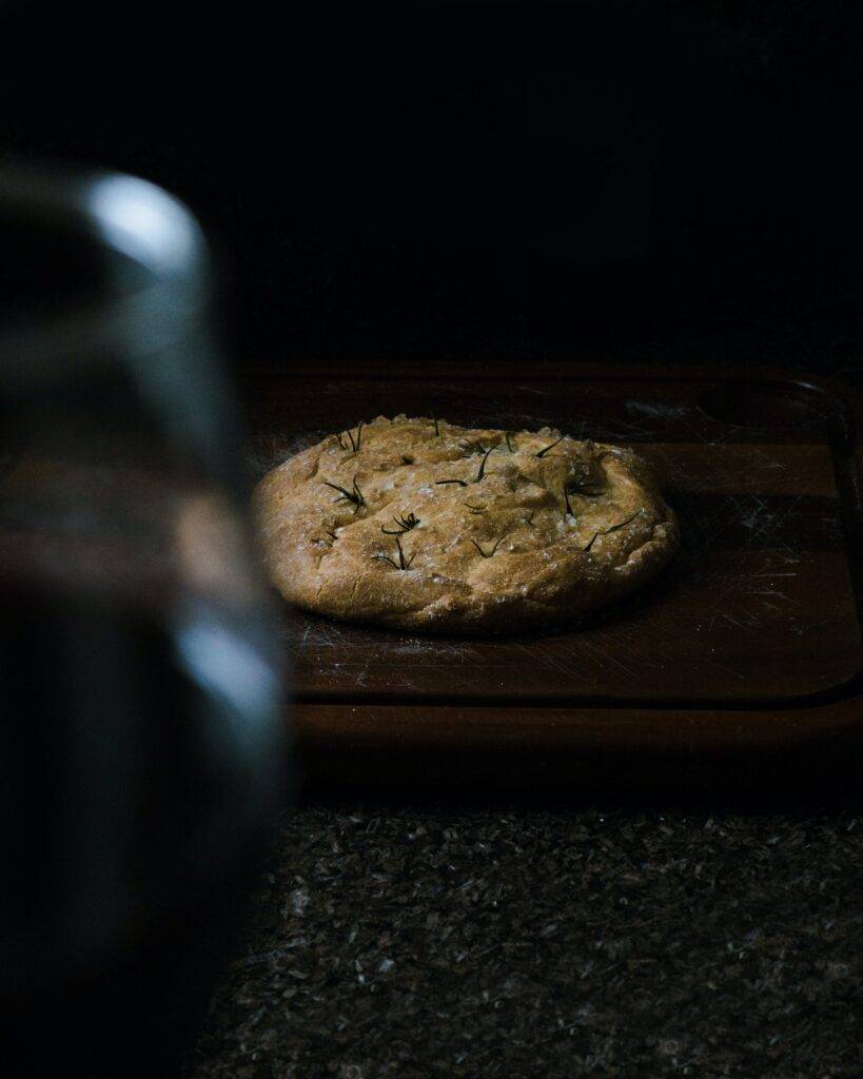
The golden brown crust @ [462, 529] is how far from the camera?
(a) 56.9cm
(b) 27.7cm
(c) 116.8cm
(d) 13.5cm
=> c
what is distance of the point at [436, 858] to the camera
(a) 56.5cm
(b) 100.9cm
(c) 180.1cm
(d) 31.6cm
=> b
What distance separates the point at [521, 672] from the camera?
(a) 109.5cm
(b) 174.9cm
=> a
distance from camera to the point at [462, 780]?
(a) 105.1cm
(b) 296.5cm
(c) 148.5cm
(d) 209.9cm
=> a
